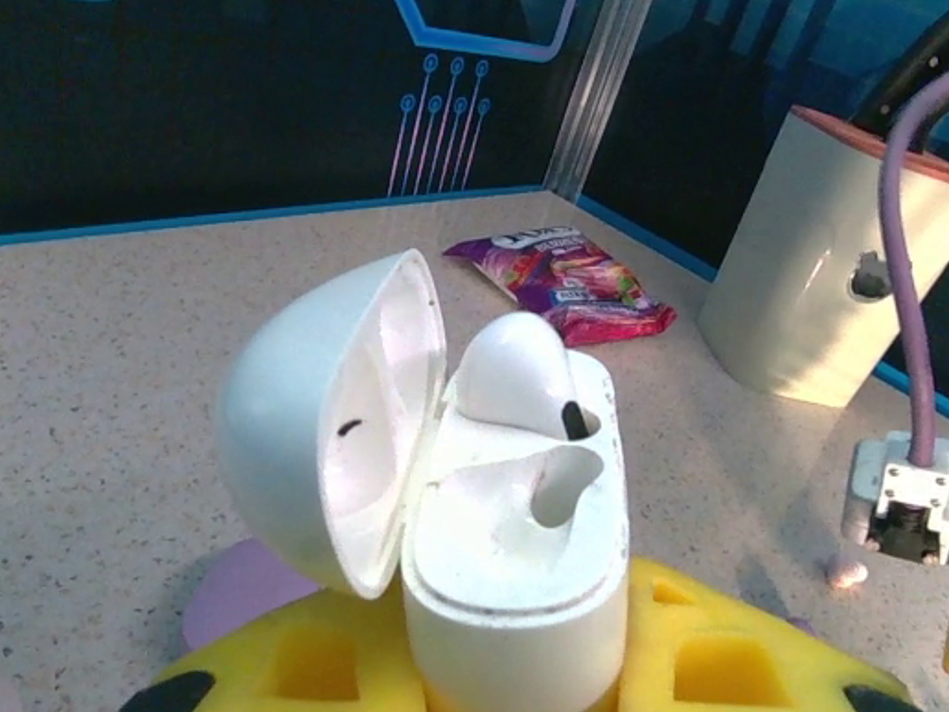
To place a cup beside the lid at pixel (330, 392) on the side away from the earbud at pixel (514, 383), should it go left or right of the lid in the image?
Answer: left
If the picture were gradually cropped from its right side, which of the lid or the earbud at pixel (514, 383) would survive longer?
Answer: the lid
